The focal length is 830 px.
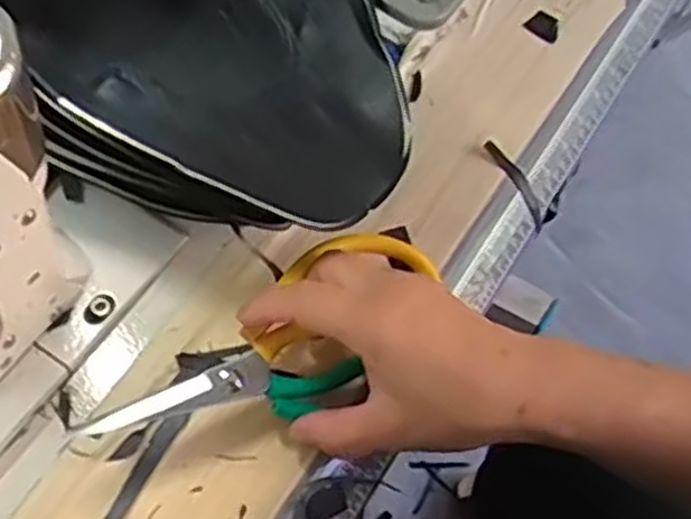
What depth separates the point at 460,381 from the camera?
352 millimetres

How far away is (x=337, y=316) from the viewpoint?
0.363 meters

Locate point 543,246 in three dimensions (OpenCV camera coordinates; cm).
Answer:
(32.1, -1.9, 138.0)

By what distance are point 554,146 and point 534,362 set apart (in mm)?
214

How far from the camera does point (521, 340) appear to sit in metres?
0.369

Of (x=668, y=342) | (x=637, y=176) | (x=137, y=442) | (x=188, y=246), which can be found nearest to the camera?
(x=137, y=442)

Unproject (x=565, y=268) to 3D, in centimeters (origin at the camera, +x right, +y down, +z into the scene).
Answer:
(35.7, 1.8, 138.7)

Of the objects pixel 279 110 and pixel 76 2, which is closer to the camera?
pixel 279 110

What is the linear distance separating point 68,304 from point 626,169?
1315 millimetres

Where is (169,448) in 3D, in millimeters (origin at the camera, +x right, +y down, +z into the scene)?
(-87, 93, 397)

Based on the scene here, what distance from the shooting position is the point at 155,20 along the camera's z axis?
483 mm

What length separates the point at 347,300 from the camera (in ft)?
1.210

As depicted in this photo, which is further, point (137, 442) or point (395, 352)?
point (137, 442)

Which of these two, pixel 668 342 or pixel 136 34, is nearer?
pixel 136 34

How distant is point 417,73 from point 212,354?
0.232 meters

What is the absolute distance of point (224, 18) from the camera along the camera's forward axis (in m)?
0.471

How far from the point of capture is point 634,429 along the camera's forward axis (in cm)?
36.1

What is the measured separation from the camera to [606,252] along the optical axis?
1411 mm

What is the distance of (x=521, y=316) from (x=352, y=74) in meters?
0.813

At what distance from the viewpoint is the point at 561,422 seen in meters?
0.353

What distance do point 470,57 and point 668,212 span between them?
1.080m

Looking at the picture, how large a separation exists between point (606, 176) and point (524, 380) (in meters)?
1.238

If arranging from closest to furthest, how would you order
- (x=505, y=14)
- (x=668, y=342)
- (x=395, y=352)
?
(x=395, y=352) → (x=505, y=14) → (x=668, y=342)
